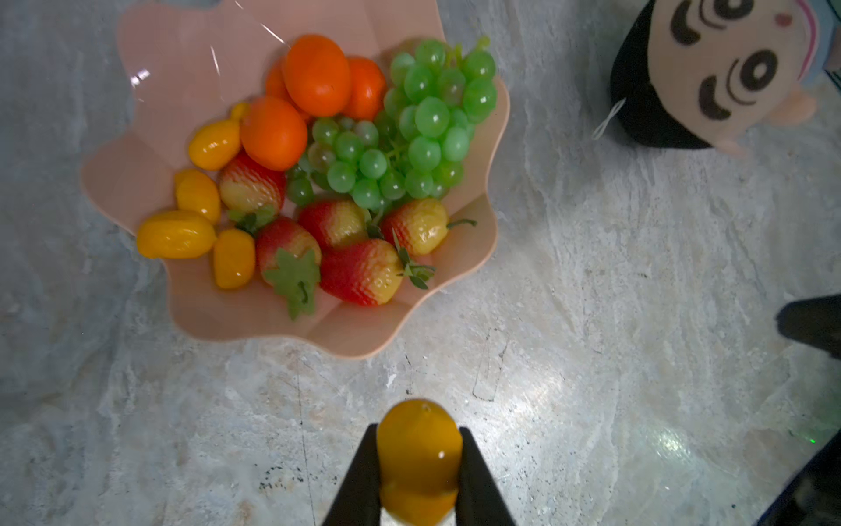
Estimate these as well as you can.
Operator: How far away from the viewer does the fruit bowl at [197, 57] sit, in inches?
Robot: Its depth is about 7.8 in.
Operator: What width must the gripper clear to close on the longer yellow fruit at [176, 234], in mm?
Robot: 26 mm or so.
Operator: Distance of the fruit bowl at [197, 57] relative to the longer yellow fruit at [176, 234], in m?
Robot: Around 0.120 m.
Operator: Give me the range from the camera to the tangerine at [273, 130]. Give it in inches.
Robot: Depth: 7.2 in.
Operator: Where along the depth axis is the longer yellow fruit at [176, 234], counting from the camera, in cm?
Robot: Depth: 16.9 cm.
